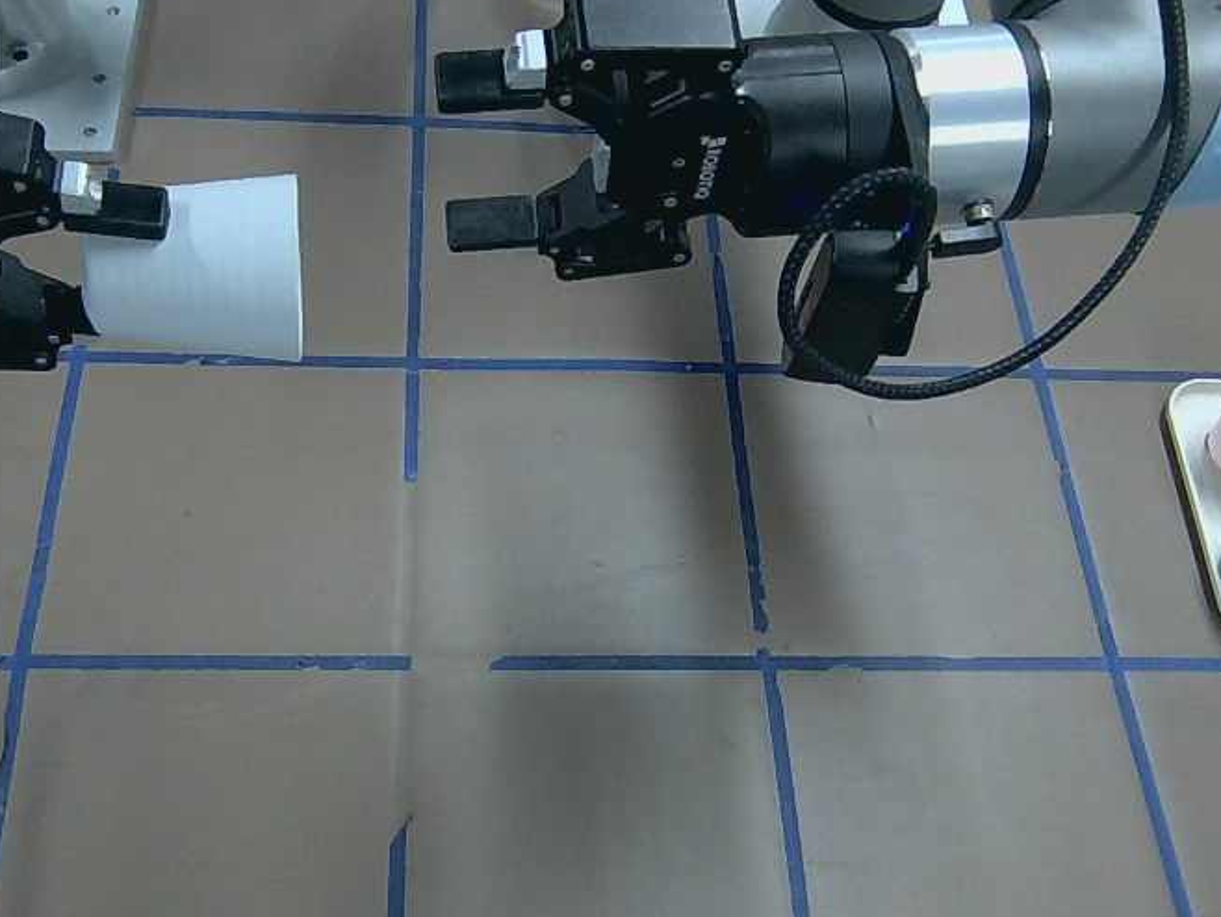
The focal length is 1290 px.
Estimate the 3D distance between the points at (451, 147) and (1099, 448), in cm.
56.2
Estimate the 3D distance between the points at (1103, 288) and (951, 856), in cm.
48.5
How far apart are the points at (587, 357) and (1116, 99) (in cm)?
53.8
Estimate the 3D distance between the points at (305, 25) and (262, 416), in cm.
41.1
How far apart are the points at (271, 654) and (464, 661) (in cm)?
12.8
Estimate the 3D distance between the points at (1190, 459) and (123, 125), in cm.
87.3
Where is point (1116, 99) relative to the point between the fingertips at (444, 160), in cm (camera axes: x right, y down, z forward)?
24.6, -1.5, -2.9
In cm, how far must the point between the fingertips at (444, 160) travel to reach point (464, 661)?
43.2
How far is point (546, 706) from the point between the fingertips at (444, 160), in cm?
43.9
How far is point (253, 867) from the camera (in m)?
0.784
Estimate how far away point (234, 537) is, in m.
0.896
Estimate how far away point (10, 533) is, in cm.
88.8
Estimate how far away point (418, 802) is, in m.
0.805
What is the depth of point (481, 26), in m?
1.149
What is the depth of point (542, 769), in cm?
82.3
